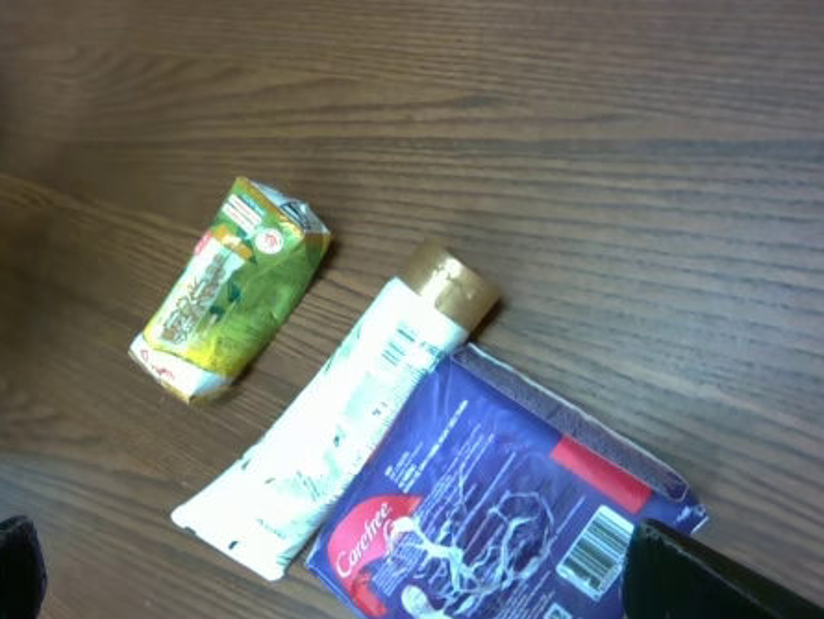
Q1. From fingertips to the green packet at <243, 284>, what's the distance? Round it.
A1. Around 27 cm

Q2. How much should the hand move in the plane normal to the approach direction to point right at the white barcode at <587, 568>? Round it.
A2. 10 cm to the right / 11 cm down

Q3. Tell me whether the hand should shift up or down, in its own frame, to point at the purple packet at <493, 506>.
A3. Down

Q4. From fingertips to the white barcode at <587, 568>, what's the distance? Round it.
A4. Around 18 cm

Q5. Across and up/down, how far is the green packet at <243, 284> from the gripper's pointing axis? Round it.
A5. 5 cm to the left / 5 cm down

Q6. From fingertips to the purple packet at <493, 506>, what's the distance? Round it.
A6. Around 17 cm

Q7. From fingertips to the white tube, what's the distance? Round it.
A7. Around 23 cm

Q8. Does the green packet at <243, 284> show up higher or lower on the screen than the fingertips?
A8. Higher

